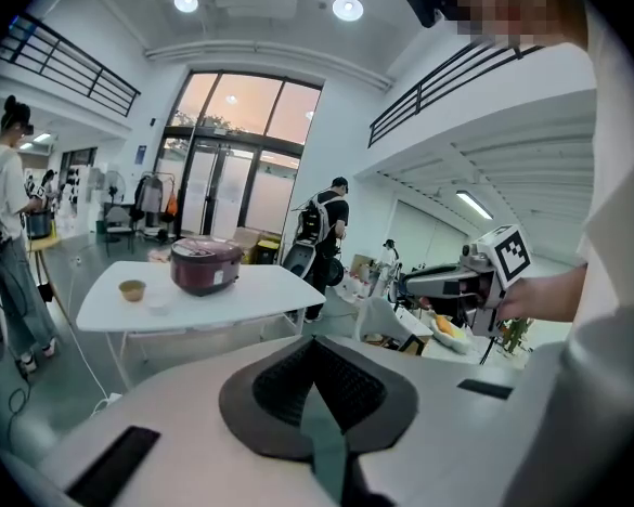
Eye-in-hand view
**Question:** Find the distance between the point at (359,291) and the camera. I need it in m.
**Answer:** Its depth is about 2.996 metres.

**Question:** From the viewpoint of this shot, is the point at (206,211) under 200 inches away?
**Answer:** yes

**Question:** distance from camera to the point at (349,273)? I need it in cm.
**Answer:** Maybe 346.0 centimetres.

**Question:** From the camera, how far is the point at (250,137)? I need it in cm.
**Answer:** That's 301.8 centimetres.

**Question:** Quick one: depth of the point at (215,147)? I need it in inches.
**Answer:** It's 116.0 inches away.

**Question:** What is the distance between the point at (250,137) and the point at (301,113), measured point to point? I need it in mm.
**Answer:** My estimate is 1318 millimetres.

